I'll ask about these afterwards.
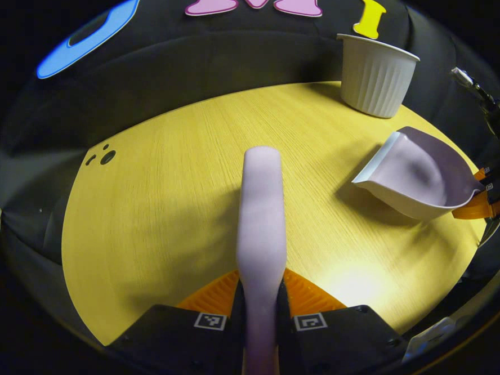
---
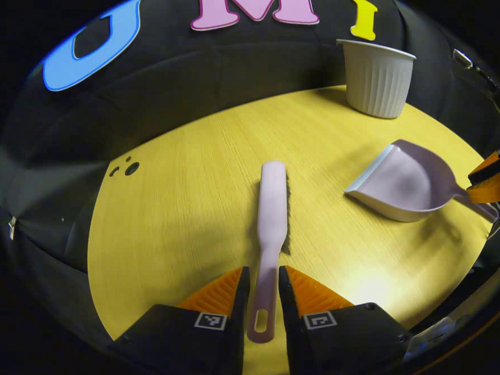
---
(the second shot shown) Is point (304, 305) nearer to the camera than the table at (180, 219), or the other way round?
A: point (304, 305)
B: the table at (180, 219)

A

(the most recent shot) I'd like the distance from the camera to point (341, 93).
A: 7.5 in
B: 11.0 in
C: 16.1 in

C

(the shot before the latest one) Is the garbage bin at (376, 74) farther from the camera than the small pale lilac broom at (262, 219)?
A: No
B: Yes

B

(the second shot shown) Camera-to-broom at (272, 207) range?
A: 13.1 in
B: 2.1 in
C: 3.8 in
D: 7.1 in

D

